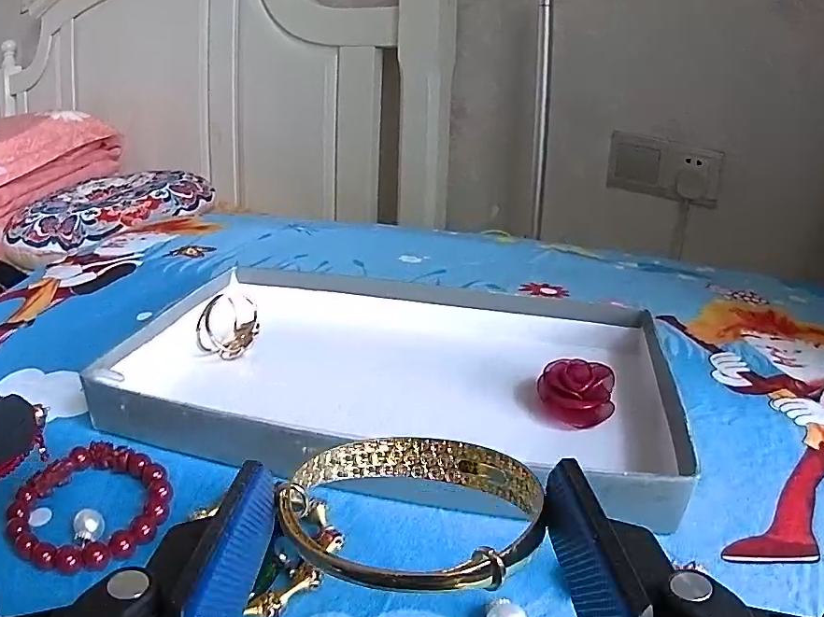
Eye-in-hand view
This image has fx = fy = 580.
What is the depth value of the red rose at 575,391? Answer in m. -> 0.285
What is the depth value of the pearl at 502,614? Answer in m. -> 0.177
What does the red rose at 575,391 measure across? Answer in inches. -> 1.5
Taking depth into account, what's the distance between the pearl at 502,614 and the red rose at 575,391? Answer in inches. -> 5.4
